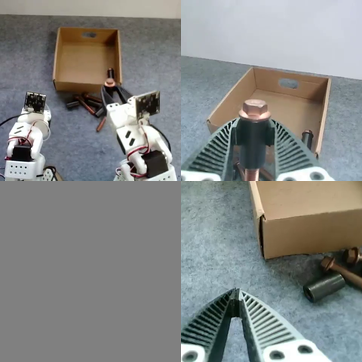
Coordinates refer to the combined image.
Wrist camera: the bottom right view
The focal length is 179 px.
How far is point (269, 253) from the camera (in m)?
0.19
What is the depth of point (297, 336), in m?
0.08
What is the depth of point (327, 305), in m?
0.17
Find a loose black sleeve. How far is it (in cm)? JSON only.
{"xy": [324, 286], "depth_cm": 16.1}
